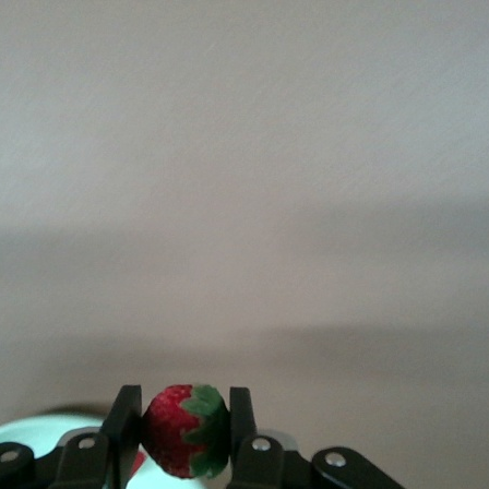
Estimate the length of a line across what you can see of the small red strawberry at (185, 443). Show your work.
Actual size ~ 3.0 cm
Opposite edges: (185, 384), (185, 478)
Size in the image = 478 - 384 = 94 px
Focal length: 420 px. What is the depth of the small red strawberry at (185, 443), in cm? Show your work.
Distance from the camera = focal length * actual size / size in the image = 420 * 3.0 / 94 = 13.4 cm
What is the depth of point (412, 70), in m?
0.219
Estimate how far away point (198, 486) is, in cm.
25.0
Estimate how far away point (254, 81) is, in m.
0.227
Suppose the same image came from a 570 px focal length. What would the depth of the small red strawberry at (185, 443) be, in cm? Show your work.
Distance from the camera = focal length * actual size / size in the image = 570 * 3.0 / 94 = 18.2 cm
